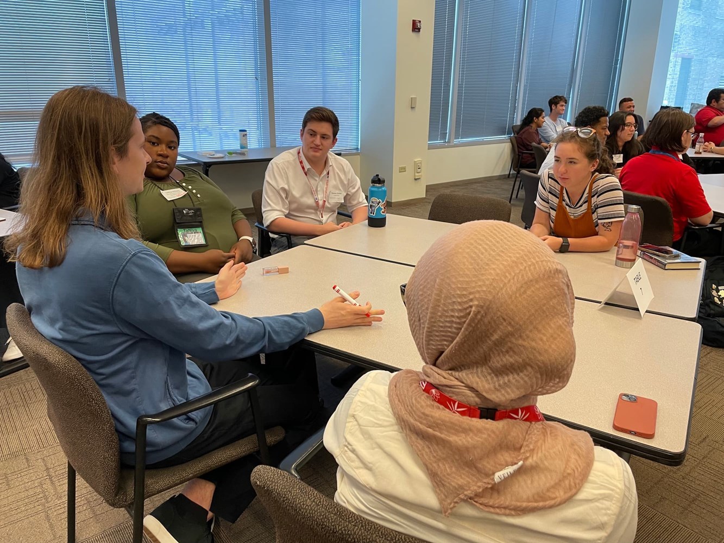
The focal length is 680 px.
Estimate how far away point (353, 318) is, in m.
1.836
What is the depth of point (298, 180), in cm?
312.5
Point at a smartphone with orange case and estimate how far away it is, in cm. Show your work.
Position in the image: (636, 416)
Opposite edges: (618, 401), (655, 432)
Size in the image = √((655 − 618)² + (432 − 401)²) = 48 px
True size ≈ 10.4 cm
Distance = focal length × true size / size in the image = 680 × 10.4 / 48 = 147.3 cm
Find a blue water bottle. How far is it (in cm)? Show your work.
Position in the image: (377, 203)
Opposite edges: (376, 227), (378, 175)
Size in the image = √((378 − 376)² + (227 − 175)²) = 52 px
True size ≈ 22.1 cm
Distance = focal length × true size / size in the image = 680 × 22.1 / 52 = 289.0 cm
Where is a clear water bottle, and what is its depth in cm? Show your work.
Position in the image: (629, 238)
Opposite edges: (623, 267), (635, 206)
Size in the image = √((635 − 623)² + (267 − 206)²) = 62 px
True size ≈ 21.4 cm
Distance = focal length × true size / size in the image = 680 × 21.4 / 62 = 234.7 cm
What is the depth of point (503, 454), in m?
1.090
